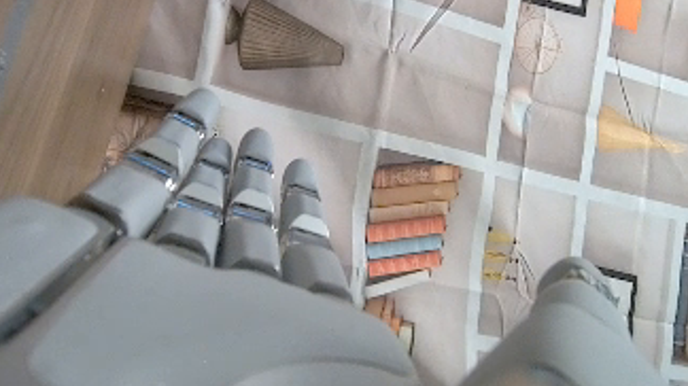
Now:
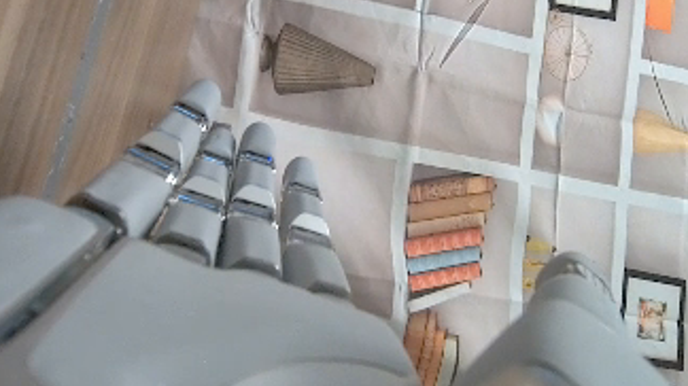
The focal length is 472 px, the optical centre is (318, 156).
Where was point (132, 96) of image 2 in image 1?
[80, 56]
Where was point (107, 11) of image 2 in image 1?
out of view
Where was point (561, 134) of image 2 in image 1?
[527, 127]
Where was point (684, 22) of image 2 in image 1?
[650, 23]
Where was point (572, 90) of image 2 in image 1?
[540, 83]
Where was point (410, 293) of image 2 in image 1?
[368, 279]
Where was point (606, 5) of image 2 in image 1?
[576, 0]
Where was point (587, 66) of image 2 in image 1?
[555, 60]
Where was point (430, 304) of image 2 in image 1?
[387, 290]
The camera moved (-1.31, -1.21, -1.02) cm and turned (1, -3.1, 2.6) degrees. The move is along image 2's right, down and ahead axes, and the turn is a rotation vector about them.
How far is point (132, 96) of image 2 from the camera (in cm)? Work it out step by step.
In image 1: (80, 56)
Lens distortion: small, but non-square pixels can throw off triangulation
Estimated depth ≈ 36.0 cm
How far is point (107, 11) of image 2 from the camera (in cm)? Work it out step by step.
In image 1: out of view, so can't triangulate
Estimated depth ≈ 27.3 cm
